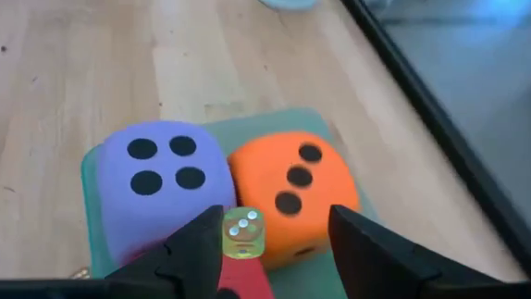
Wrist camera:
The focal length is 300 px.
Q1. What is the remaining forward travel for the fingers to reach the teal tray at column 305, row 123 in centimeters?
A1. 14.1 centimetres.

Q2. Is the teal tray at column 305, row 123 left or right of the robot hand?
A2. Right.

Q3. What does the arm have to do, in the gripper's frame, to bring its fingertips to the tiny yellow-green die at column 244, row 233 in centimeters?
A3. 1.1 centimetres left / 0.3 centimetres down / 0.6 centimetres back.

